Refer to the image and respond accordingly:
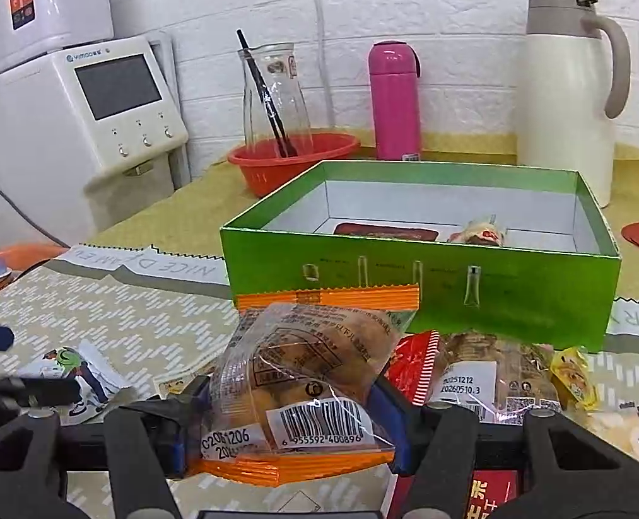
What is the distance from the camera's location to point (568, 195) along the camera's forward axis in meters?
0.426

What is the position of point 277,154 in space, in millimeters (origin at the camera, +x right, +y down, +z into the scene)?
(-58, -146, 645)

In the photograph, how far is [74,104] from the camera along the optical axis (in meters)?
0.620

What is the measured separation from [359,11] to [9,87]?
606 mm

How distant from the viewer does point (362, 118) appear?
711mm

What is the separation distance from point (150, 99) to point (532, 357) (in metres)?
0.743

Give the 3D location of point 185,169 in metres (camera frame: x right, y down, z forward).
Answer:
(-0.262, -0.178, 0.887)

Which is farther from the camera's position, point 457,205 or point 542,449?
point 457,205

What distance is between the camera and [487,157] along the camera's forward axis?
64.0 centimetres

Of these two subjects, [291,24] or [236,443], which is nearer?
[236,443]

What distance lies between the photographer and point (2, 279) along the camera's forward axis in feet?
2.196

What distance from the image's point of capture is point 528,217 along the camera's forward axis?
0.451 meters

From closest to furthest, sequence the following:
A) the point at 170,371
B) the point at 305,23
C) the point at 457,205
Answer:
1. the point at 170,371
2. the point at 457,205
3. the point at 305,23

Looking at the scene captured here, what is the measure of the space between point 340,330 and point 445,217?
1.259 feet

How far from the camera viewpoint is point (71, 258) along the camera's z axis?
521mm

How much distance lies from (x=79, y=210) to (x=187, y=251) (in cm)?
33.8

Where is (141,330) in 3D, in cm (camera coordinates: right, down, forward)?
(-14.3, 5.7, 35.8)

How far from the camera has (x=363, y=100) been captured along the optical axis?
69.7cm

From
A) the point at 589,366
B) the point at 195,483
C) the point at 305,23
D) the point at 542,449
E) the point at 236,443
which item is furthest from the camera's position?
the point at 305,23

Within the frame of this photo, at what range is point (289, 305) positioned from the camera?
0.142 m

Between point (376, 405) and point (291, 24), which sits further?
point (291, 24)

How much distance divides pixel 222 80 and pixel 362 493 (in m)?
0.740

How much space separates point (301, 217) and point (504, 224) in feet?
0.694
